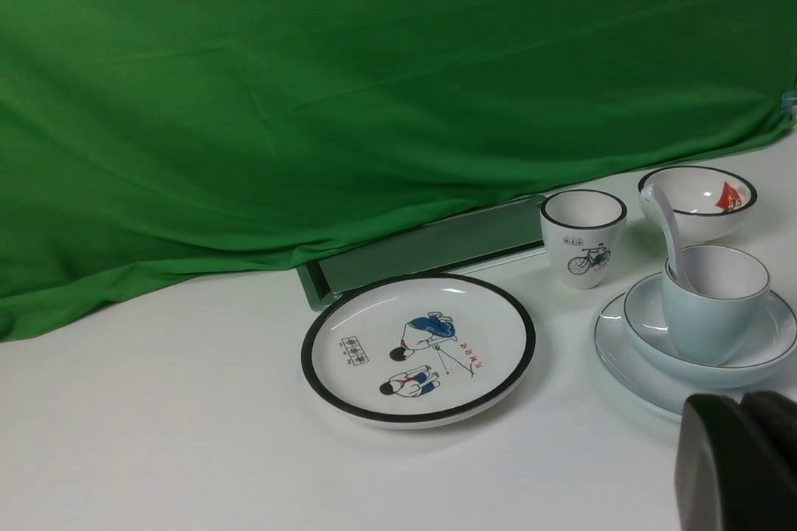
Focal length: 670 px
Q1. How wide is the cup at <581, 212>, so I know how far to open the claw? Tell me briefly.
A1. 6.7 centimeters, roughly.

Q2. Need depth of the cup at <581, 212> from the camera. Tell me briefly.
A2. 62.3 centimeters, roughly.

